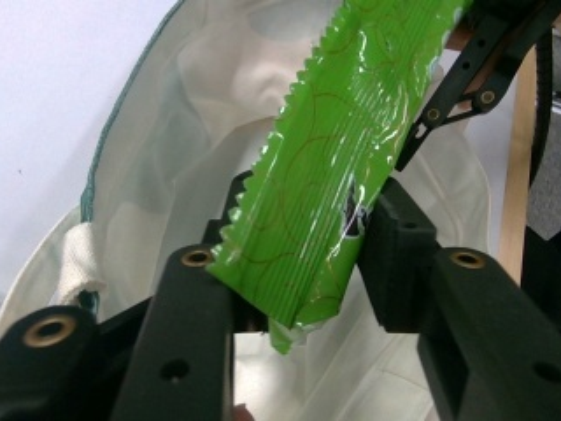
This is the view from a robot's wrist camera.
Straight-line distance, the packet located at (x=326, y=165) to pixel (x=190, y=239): 8 in.
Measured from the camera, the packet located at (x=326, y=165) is 3 in away.
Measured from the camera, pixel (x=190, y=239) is 11 in away.
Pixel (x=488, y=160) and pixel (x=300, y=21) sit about 8 in from each other.
